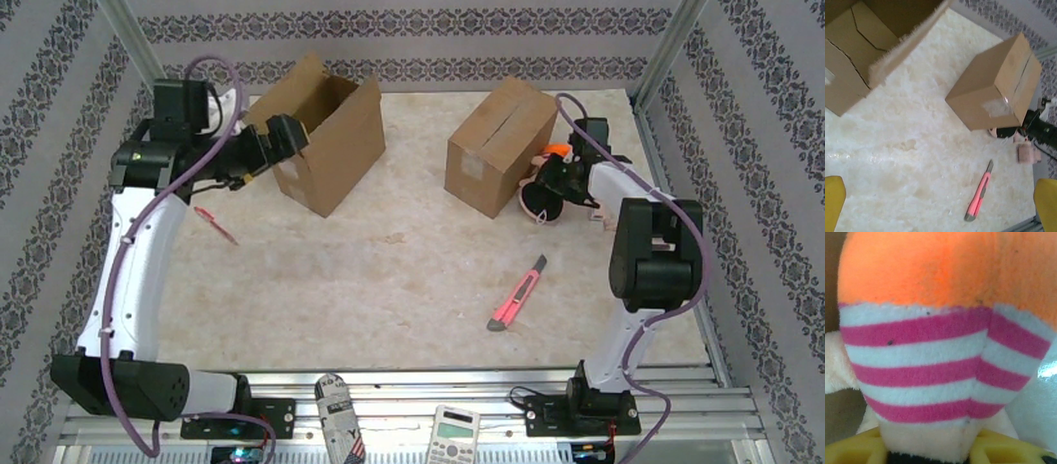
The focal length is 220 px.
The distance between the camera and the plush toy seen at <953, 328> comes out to 54 millimetres.
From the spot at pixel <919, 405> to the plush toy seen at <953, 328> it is 23 millimetres.
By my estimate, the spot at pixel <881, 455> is 65 millimetres from the camera.
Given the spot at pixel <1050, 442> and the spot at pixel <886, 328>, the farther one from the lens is the spot at pixel <1050, 442>.
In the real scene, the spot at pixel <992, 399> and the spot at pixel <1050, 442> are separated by 89 millimetres, point to point.
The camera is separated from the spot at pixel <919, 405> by 59 millimetres.
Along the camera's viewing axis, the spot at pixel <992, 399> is 64 millimetres out.
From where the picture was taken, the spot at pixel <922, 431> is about 61 millimetres away.
